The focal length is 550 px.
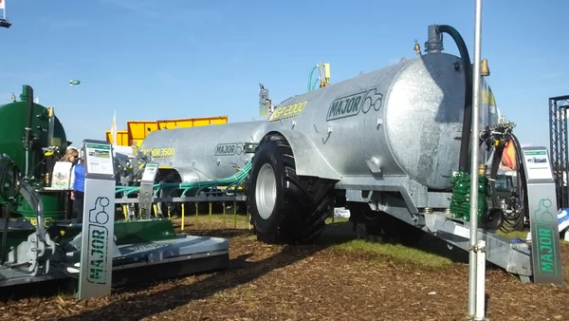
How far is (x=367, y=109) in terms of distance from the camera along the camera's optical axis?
6.52 meters

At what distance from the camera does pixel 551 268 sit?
17.5 ft

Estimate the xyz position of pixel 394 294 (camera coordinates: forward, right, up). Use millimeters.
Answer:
(4941, 991, -1204)

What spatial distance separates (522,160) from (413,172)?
1.11 metres

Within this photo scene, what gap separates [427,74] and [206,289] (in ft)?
10.9

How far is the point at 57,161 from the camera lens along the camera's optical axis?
8.30 m

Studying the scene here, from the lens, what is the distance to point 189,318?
13.6 ft

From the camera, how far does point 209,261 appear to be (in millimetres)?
5855

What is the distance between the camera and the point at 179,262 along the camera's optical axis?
18.2 ft

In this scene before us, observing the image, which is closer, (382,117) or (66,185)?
(382,117)

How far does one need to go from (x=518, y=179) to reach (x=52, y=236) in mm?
4805

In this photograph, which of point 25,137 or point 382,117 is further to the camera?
point 25,137

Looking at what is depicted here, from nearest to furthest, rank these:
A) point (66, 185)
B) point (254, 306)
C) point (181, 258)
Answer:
point (254, 306), point (181, 258), point (66, 185)

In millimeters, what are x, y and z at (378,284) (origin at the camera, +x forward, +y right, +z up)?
(5387, 923, -1211)

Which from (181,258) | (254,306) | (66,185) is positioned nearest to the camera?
(254,306)

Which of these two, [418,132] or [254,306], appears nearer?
[254,306]

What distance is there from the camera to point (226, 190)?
12.7 meters

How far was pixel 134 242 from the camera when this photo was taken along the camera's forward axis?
6.00 m

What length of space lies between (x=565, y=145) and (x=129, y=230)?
14.7 m

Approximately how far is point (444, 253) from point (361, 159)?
1865 millimetres

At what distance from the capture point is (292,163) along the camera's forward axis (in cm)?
736

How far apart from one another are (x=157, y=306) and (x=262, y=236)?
342cm

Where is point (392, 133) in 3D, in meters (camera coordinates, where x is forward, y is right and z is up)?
(6.10, 1.19, 0.30)
